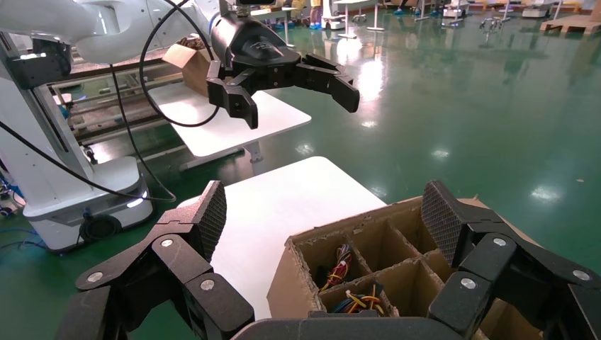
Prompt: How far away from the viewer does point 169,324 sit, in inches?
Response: 54.8

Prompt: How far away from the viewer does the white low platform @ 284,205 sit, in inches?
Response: 40.4

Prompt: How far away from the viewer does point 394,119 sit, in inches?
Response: 118.1

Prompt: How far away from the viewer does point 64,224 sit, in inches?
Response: 66.2

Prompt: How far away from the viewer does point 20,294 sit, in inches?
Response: 61.7

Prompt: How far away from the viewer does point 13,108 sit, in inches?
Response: 58.1

